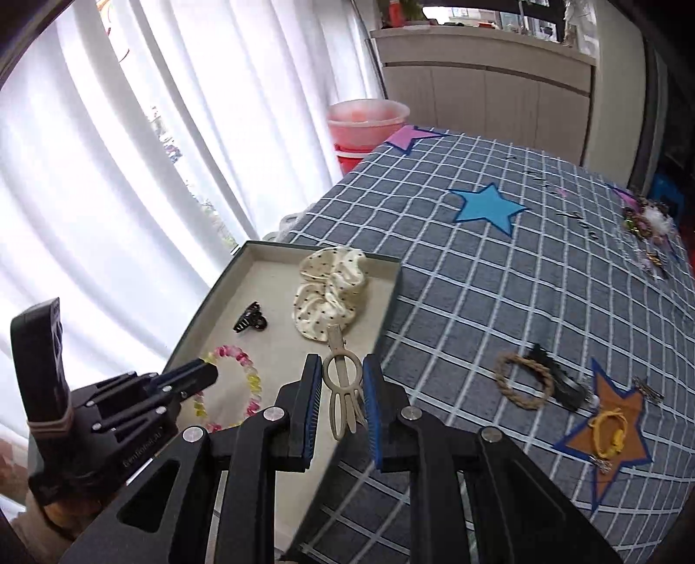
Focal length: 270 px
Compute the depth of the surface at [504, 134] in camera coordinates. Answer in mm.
1041 mm
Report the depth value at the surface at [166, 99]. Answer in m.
0.393 m
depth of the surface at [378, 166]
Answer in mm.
453 mm
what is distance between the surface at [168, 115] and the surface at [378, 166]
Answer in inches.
20.6 in
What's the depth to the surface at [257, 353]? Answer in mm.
272 mm
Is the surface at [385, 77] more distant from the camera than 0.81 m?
yes
